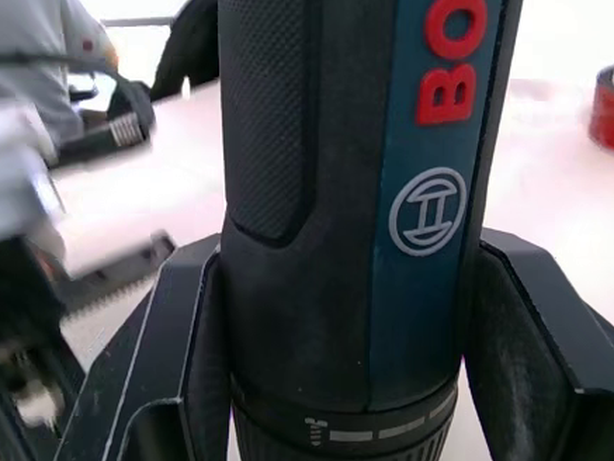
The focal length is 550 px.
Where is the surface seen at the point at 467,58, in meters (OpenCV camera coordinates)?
(0.018, -0.019, 0.063)

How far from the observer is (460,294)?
3.02 inches

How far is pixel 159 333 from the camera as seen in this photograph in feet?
0.221

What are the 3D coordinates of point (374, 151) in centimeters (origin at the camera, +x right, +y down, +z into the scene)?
(0.8, -0.9, 6.3)

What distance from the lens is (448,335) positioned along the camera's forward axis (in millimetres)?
78

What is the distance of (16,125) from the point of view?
0.107 m

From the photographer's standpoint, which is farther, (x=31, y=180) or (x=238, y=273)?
(x=31, y=180)

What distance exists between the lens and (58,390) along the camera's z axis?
0.494 ft

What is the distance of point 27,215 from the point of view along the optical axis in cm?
10.7

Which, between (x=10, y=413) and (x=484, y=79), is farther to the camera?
(x=10, y=413)

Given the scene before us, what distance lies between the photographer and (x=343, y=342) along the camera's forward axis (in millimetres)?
73

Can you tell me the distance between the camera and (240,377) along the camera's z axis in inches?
3.32

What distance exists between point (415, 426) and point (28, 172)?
3.38 inches

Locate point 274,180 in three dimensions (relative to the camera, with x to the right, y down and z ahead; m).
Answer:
(-0.004, -0.006, 0.068)

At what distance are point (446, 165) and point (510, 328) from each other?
0.076 ft

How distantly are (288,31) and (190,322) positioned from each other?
37 millimetres

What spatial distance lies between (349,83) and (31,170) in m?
0.075

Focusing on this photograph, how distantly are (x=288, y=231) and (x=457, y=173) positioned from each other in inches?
0.86

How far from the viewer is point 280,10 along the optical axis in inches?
2.39

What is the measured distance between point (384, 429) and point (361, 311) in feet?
0.068
